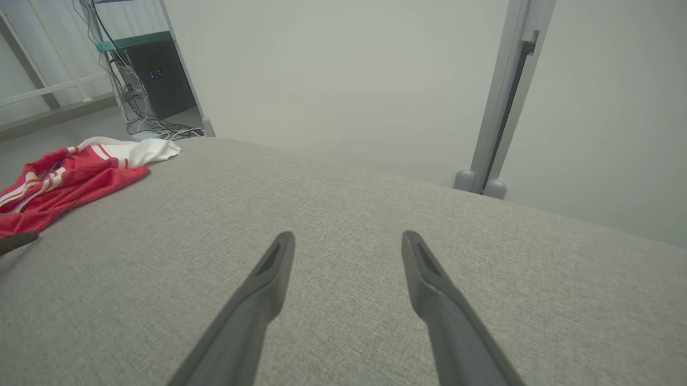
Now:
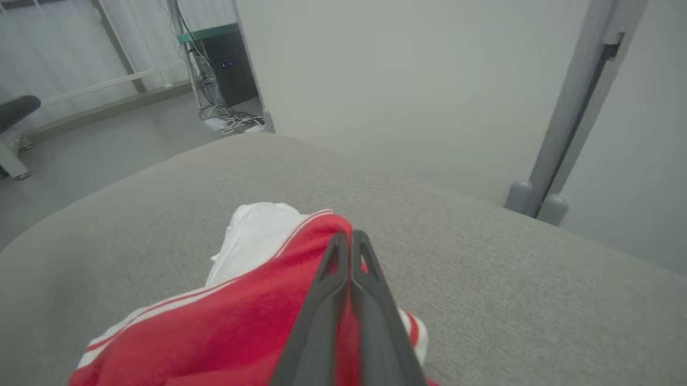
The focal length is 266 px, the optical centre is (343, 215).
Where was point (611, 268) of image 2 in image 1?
[557, 227]
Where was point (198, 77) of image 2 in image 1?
[123, 89]
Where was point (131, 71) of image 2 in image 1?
[40, 85]
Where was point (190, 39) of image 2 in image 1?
[113, 47]
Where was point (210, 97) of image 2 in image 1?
[139, 110]
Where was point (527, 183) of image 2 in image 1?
[469, 171]
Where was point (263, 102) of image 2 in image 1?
[201, 110]
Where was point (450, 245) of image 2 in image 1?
[418, 222]
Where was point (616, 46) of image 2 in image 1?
[533, 43]
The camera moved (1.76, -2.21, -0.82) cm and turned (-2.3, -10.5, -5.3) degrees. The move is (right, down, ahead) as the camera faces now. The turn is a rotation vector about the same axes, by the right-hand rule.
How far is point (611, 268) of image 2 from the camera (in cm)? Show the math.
In image 1: (557, 227)
Lens distortion: too large to triangulate
Depth ≈ 21.9 cm
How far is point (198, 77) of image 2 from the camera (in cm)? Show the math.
In image 1: (123, 89)
Lens distortion: small
Without the rotation = (123, 89) rotated by (2.3, 10.5, 5.3) degrees = (203, 75)
Disparity in x = 203 - 198 = 5 px, too small to triangulate
Depth ≈ 189.5 cm
